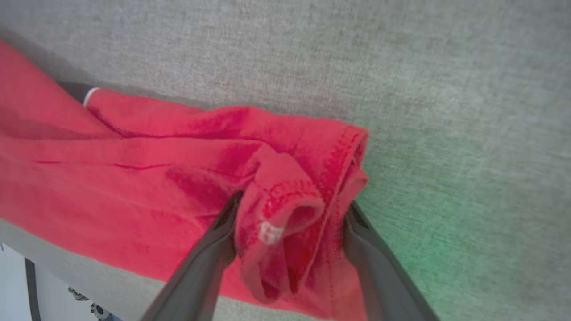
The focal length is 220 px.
i need the depth for point (445, 93)
Answer:
0.077 m
need distance point (234, 87) to point (412, 76)
Answer:
0.073 m
Distance of point (234, 87) from camera < 0.05 m?
Answer:
no
Would point (415, 278) be farther from the viewpoint than point (115, 301)?
Answer:
no
Estimate the distance from the camera to point (85, 116).
Answer:
0.121 m
